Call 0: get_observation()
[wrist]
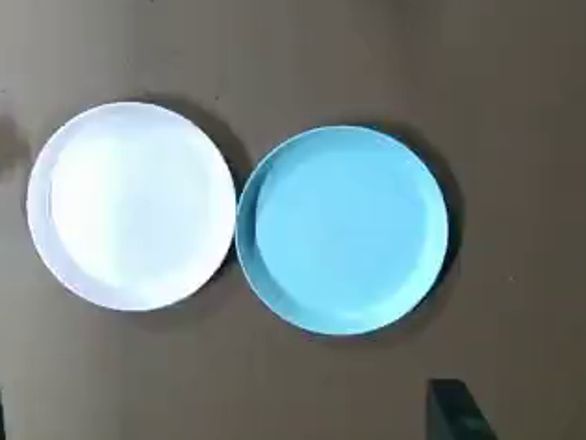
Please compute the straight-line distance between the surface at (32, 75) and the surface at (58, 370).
Approx. 27.1 centimetres.
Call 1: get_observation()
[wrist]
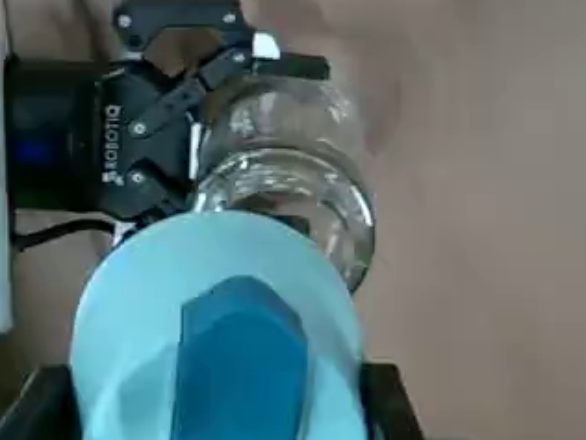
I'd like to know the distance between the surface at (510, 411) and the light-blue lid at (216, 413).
Approx. 36.7 centimetres.
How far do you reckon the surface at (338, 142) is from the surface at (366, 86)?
Approx. 8.4 centimetres.
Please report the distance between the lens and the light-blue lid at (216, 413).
Approx. 12.2 centimetres.
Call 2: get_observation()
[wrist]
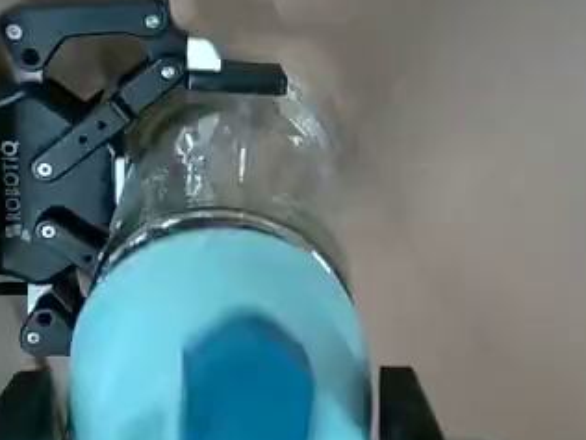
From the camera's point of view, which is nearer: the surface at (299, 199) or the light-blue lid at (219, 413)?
The light-blue lid at (219, 413).
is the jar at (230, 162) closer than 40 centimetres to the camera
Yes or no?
Yes.
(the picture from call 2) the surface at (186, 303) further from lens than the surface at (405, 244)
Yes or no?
No.
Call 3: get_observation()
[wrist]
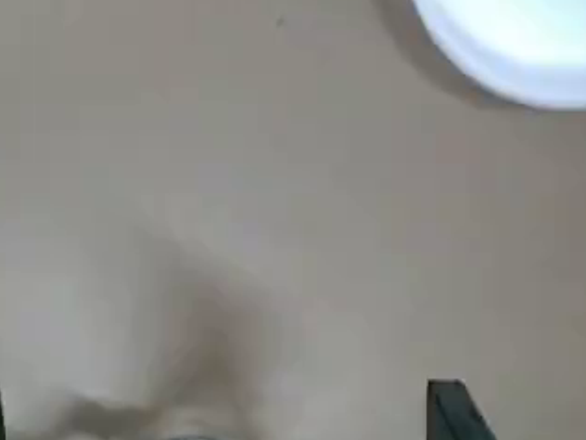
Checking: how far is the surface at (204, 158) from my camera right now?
Approx. 38.4 centimetres.
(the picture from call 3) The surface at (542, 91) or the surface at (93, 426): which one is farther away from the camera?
The surface at (93, 426).
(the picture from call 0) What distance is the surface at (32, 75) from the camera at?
Approx. 61.7 centimetres.
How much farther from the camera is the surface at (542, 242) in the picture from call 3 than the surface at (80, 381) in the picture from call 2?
28.8 centimetres.
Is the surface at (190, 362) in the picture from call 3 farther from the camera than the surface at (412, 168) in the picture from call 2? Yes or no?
Yes.
